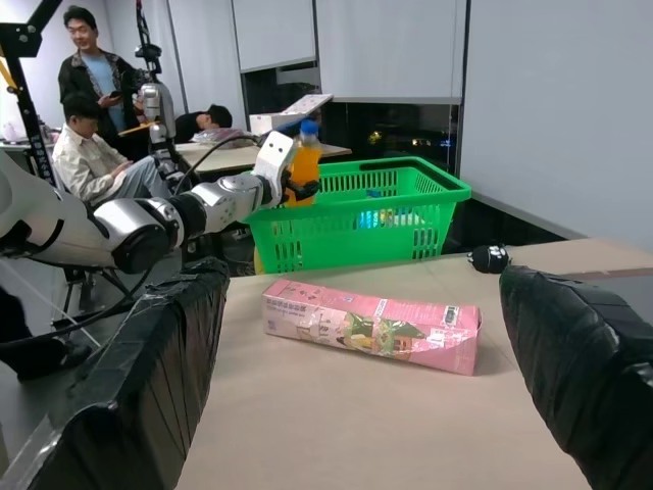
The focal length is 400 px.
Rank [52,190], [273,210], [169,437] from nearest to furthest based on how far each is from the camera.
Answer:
1. [169,437]
2. [52,190]
3. [273,210]

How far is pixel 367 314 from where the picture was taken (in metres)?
0.462

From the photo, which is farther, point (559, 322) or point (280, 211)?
point (280, 211)

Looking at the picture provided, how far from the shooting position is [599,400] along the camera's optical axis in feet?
0.212

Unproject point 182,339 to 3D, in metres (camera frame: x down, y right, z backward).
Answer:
(0.016, -0.025, -0.071)

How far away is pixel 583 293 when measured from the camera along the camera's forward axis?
0.074 meters

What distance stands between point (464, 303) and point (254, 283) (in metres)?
0.323

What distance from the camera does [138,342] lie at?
0.207 ft

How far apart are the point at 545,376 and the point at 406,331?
0.363 m

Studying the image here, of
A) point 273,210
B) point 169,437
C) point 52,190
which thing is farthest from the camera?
point 273,210

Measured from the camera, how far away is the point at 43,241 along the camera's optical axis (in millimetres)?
339

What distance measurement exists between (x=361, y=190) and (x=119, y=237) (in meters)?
0.563

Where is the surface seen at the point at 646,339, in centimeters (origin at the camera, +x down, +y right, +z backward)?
(1.4, 5.0, -6.1)

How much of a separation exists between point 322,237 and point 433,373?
12.41 inches

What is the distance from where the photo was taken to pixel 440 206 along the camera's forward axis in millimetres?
685

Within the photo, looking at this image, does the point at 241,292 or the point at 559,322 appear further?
the point at 241,292

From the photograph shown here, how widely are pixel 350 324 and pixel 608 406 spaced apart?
39.9 cm

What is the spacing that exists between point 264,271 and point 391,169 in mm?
360

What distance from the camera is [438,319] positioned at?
42.9 centimetres

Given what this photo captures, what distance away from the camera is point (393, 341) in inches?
17.19

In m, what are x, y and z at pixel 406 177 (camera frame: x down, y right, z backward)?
(-0.149, 0.182, -0.860)

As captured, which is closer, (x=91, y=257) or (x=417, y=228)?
(x=91, y=257)

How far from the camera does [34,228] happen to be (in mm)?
326
